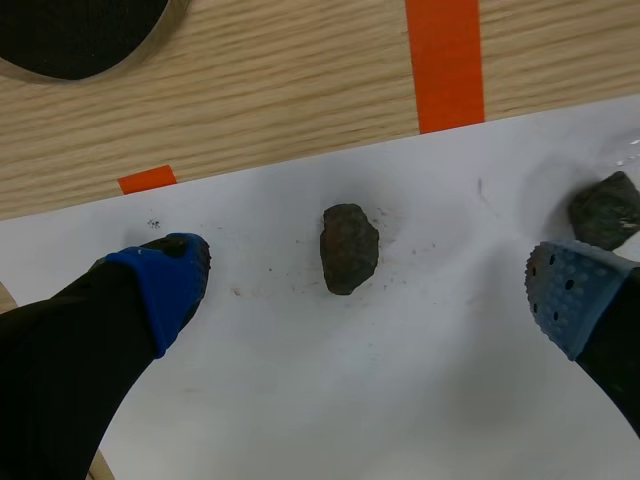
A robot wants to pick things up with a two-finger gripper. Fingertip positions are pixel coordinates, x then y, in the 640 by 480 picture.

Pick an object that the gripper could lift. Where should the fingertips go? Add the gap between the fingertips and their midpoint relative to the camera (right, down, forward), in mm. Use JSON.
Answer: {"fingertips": [[291, 243], [408, 249]], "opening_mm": 42, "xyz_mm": [9, 0, 140]}

